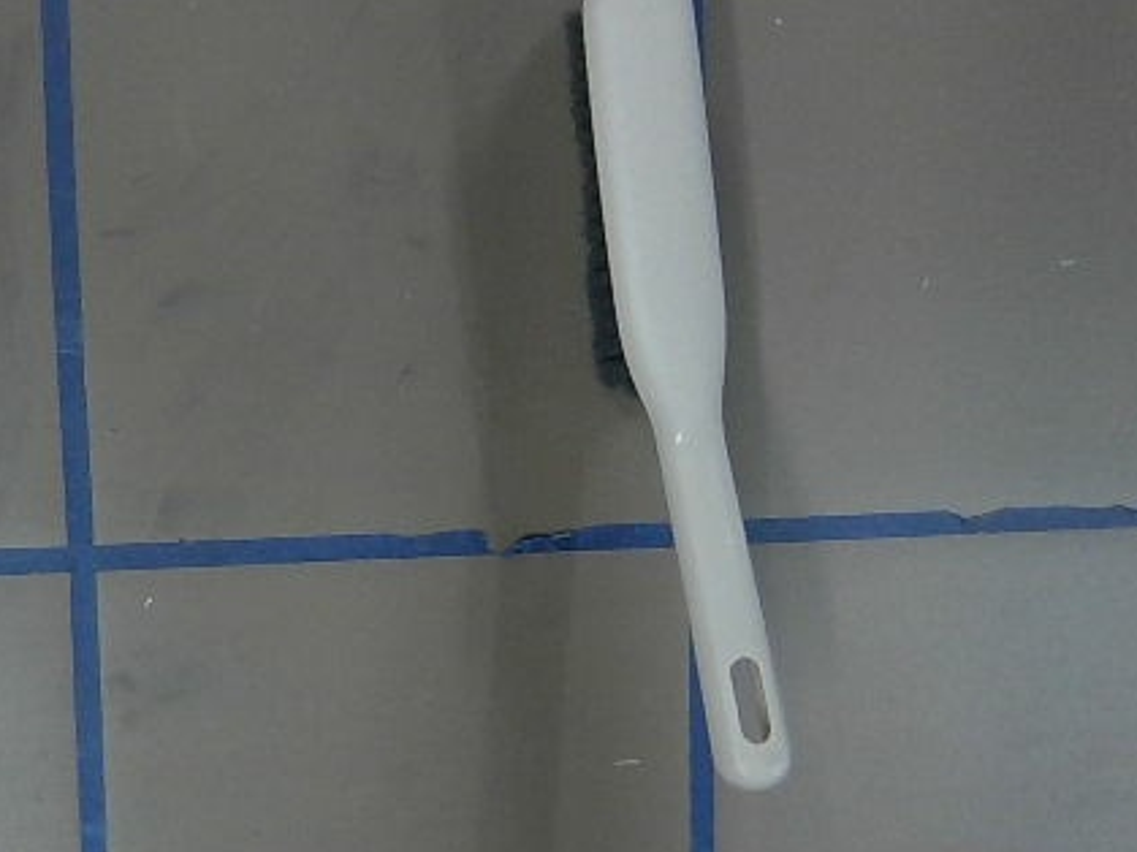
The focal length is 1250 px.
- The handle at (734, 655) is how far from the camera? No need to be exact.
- 415 mm.
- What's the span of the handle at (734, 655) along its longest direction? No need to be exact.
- 120 mm.
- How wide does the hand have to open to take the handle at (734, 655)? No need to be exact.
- 23 mm.
